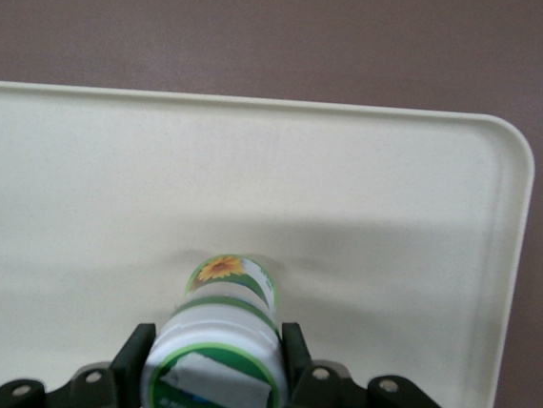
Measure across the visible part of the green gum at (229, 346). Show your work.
Real span ~ 4.5 cm
Edges: (151, 346), (280, 346)
Span in the image = 280 - 151 = 129 px
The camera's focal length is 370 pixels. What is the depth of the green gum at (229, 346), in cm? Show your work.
Distance from the camera = focal length * real span / span in the image = 370 * 4.5 / 129 = 12.9 cm
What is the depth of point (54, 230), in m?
0.232
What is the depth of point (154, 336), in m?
0.144
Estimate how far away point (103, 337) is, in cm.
24.0
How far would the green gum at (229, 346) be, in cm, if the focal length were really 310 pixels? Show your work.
Distance from the camera = focal length * real span / span in the image = 310 * 4.5 / 129 = 10.8 cm
